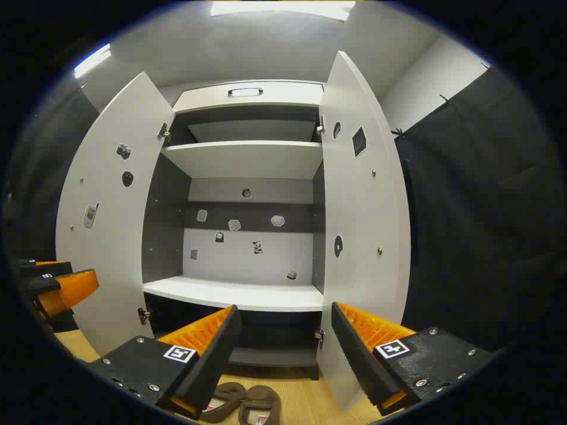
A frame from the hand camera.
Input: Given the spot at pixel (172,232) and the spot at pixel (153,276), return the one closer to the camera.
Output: The spot at pixel (153,276), it seems.
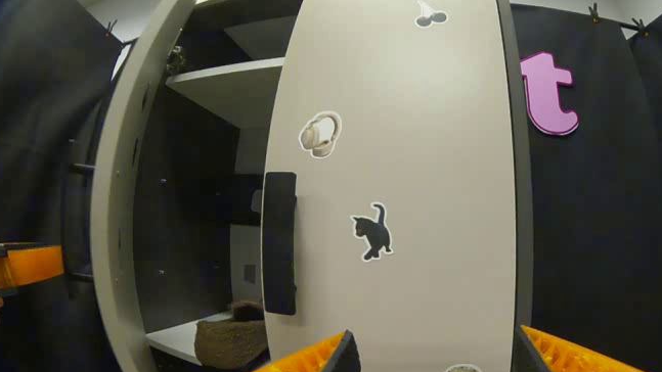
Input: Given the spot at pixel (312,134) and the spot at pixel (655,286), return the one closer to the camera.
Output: The spot at pixel (312,134), it seems.
